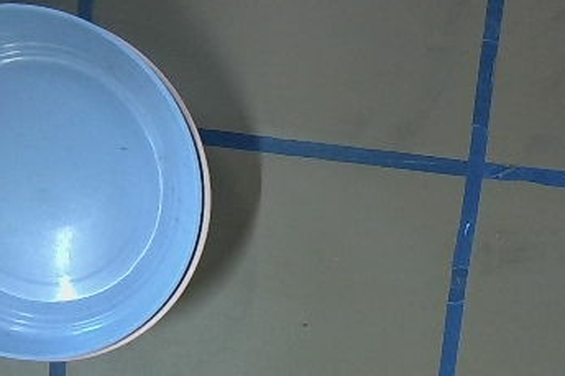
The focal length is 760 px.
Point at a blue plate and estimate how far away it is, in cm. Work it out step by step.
Location: (33, 197)
Endpoints: (30, 7), (30, 358)
Apparent size = 358 - 7 = 351 px
Actual size ≈ 20.2 cm
Depth = focal length · actual size / apparent size = 760 · 20.2 / 351 = 43.7 cm
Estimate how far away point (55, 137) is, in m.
0.460
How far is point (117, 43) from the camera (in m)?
0.418
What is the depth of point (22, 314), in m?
0.467
